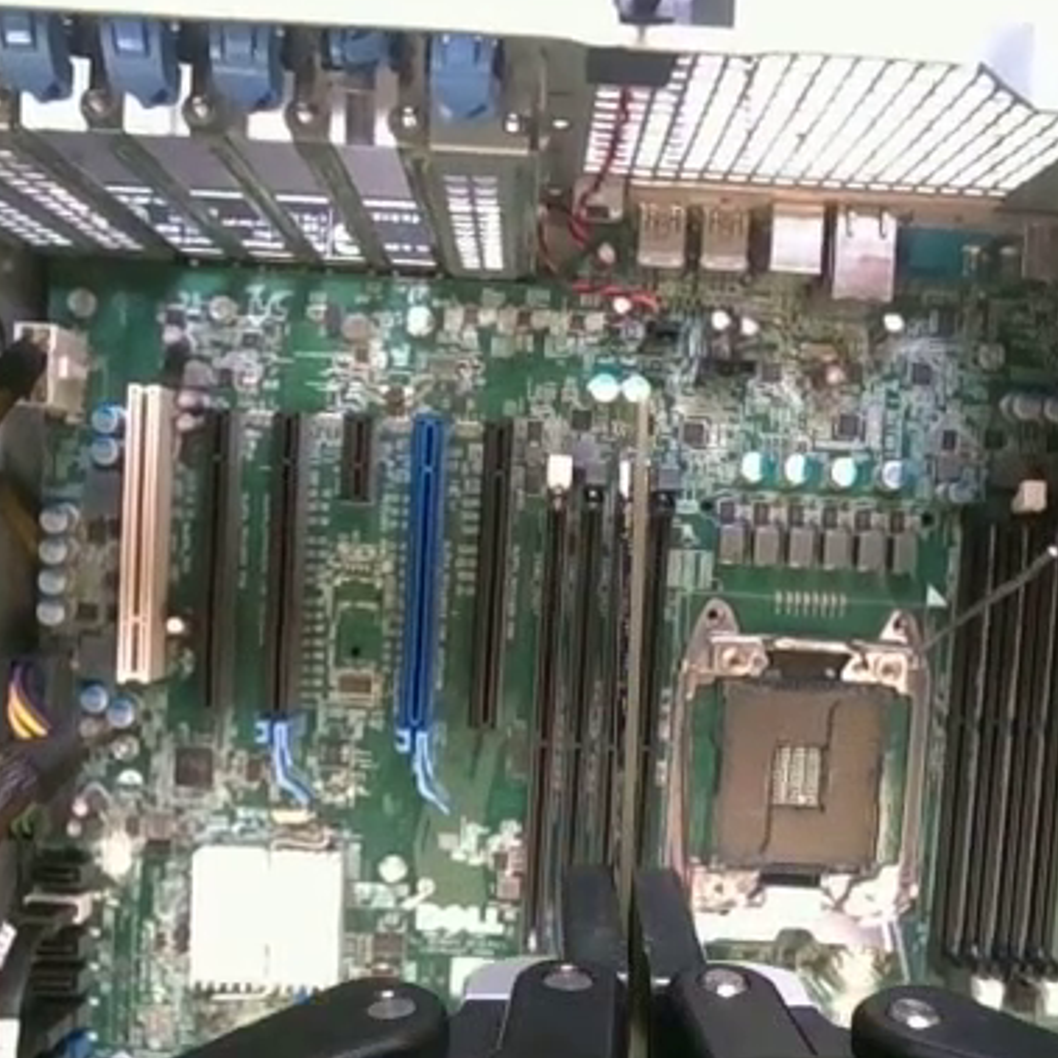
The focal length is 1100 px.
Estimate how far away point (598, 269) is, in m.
0.319
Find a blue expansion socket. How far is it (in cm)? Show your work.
Position in the image: (431, 428)
Endpoints: (422, 417), (422, 796)
Apparent span = 796 - 417 = 379 px
Physical span ~ 10.9 cm
Depth = focal length * physical span / apparent span = 1100 * 10.9 / 379 = 31.6 cm
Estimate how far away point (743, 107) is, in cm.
23.4
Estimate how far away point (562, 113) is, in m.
0.243
